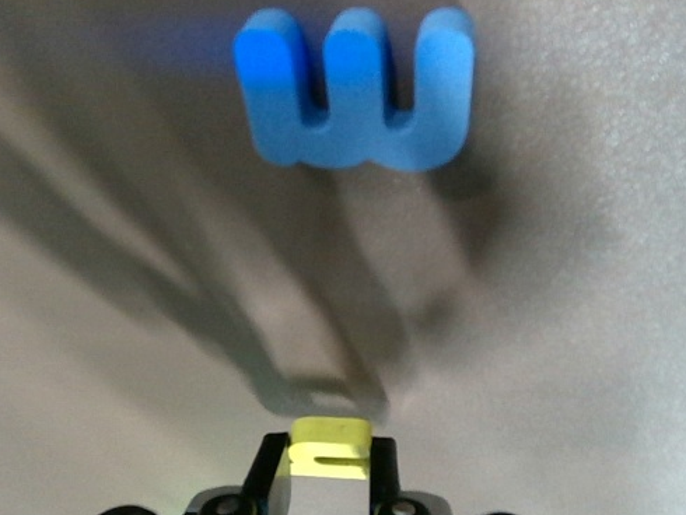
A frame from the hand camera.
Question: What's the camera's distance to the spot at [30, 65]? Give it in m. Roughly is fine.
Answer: 0.10 m

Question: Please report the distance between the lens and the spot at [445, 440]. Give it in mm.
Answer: 163 mm

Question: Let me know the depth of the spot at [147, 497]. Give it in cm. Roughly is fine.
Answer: 24 cm

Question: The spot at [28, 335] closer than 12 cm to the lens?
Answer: no

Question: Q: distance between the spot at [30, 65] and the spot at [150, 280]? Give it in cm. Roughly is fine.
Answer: 5 cm

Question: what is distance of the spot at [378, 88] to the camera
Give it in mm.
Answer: 84 mm

